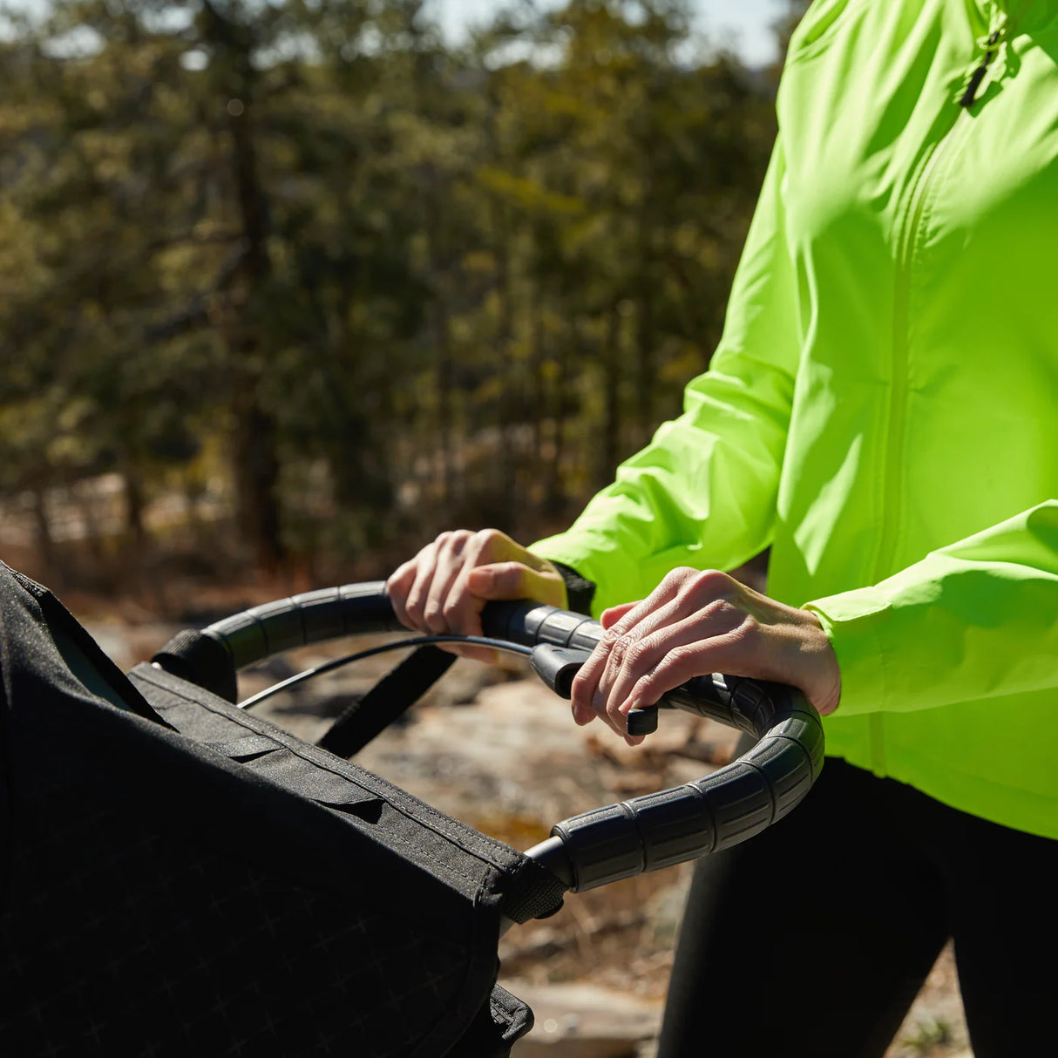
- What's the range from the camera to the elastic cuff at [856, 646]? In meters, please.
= 1.114
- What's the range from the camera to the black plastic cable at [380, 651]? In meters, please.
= 1.254
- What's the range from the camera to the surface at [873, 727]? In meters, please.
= 1.342
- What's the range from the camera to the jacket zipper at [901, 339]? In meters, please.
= 1.267
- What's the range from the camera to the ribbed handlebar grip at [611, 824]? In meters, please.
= 1.003
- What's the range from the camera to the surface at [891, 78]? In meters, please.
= 1.288
